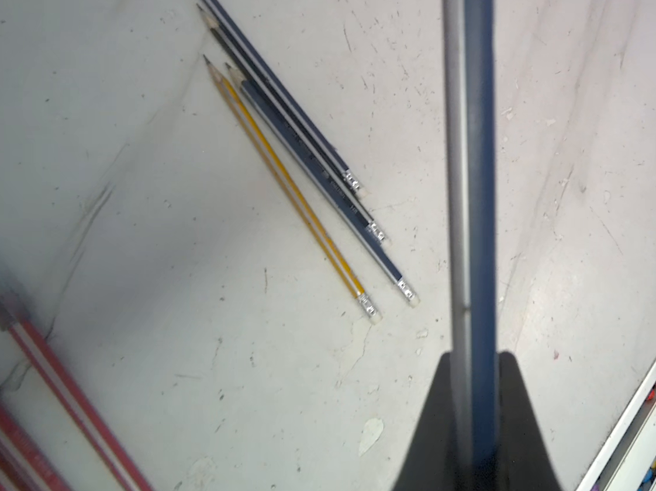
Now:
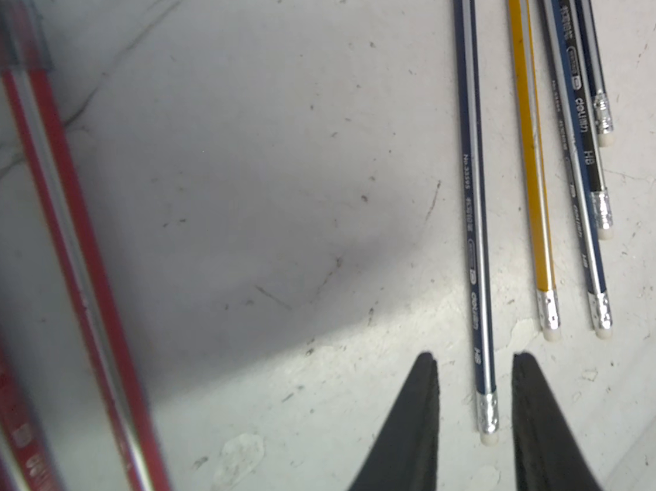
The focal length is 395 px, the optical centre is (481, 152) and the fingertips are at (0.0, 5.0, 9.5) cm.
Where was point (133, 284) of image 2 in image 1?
[107, 402]
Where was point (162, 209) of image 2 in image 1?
[109, 359]
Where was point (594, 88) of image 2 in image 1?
[338, 171]
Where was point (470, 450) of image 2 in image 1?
[354, 414]
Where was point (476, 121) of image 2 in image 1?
[274, 225]
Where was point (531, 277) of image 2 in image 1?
[349, 293]
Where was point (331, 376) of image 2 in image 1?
[240, 406]
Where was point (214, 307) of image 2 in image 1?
[156, 396]
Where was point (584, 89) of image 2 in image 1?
[332, 175]
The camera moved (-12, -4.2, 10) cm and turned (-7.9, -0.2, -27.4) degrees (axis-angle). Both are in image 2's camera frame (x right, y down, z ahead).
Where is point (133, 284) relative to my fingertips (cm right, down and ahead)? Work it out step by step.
In image 1: (107, 402)
Lens distortion: small, but non-square pixels can throw off triangulation
Depth ≈ 10.7 cm
Right of the camera ≈ -9.4 cm
Down from the camera ≈ 3.4 cm
From the fingertips = (right, down, depth) - fingertips = (-9.4, 3.4, 10.7) - (0.0, 5.0, 9.5) = (-9.4, -1.6, 1.2) cm
Would the fingertips close on that exact spot? no
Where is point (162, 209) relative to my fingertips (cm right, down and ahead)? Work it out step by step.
In image 1: (109, 359)
Lens distortion: small, but non-square pixels can throw off triangulation
Depth ≈ 10.8 cm
Right of the camera = (x - centre x) * depth / focal length = (162 - 481) * 10.8 / 395 = -8.7 cm
Down from the camera = (y - centre y) * depth / focal length = (209 - 152) * 10.8 / 395 = 1.6 cm
From the fingertips = (right, down, depth) - fingertips = (-8.7, 1.6, 10.8) - (0.0, 5.0, 9.5) = (-8.7, -3.4, 1.3) cm
Would the fingertips close on that exact spot? no
